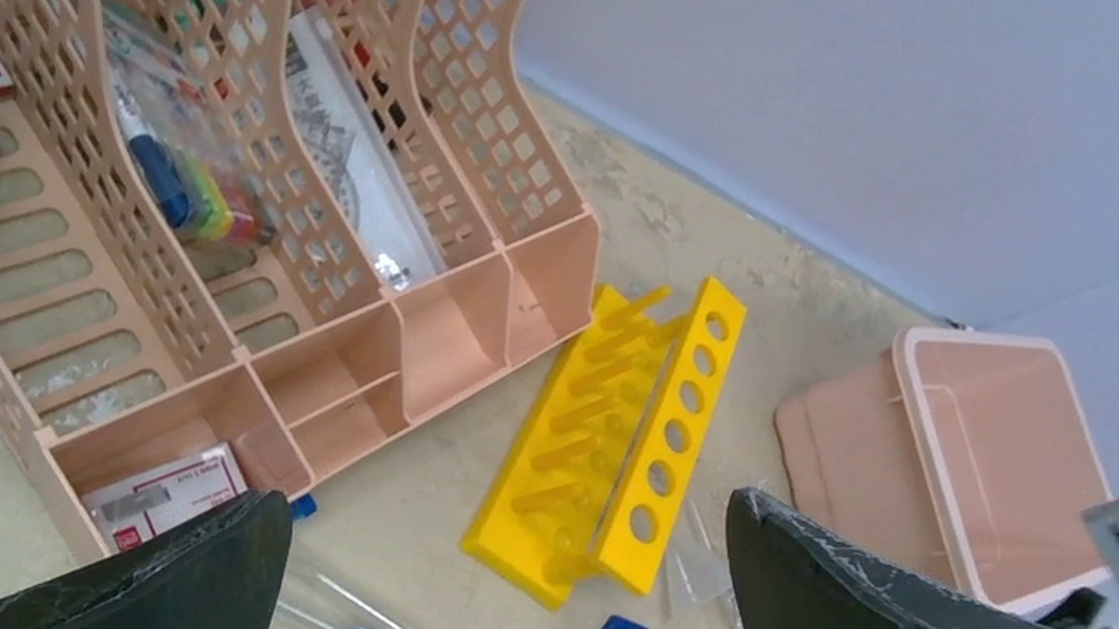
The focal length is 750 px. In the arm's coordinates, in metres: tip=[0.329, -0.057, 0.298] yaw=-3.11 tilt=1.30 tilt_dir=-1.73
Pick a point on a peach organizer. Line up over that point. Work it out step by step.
Peach organizer: at (284, 359)
Spot straight below the gripper: (202, 623)
Gap right in the image ~ 0.005 m
Gap up in the image ~ 0.117 m
Image right, in the arm's axes = (cos(yaw), sin(yaw)) = (cos(-3.11), sin(-3.11)) = (-1.000, -0.032)
Image up, in the arm's axes = (-sin(yaw), cos(yaw)) = (0.032, -1.000)
Move = gap right * image right + gap up * image up = 0.005 * (-1.000, -0.032) + 0.117 * (0.032, -1.000) = (-0.001, -0.117) m
Target = tip + move = (0.329, -0.057) + (-0.001, -0.117) = (0.328, -0.174) m
Distance to move = sqrt((-0.001)**2 + (-0.117)**2) = 0.117 m
Lined up already (within 0.02 m)? 0.117 >= 0.02, so no
